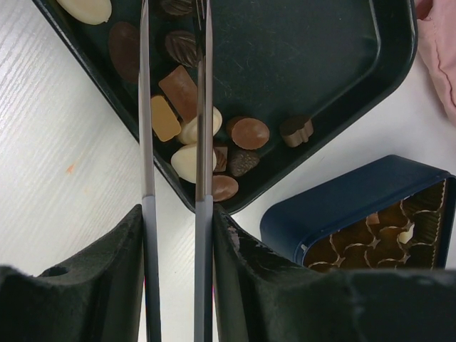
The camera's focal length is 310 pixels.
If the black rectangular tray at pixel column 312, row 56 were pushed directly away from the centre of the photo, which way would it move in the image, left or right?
Right.
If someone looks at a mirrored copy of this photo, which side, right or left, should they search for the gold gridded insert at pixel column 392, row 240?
Left.
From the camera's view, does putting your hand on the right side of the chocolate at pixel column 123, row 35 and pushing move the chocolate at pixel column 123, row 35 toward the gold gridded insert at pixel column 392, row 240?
No.
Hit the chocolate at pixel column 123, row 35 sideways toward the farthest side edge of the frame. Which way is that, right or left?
Right.
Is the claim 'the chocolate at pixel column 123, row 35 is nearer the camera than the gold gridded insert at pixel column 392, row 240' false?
No.
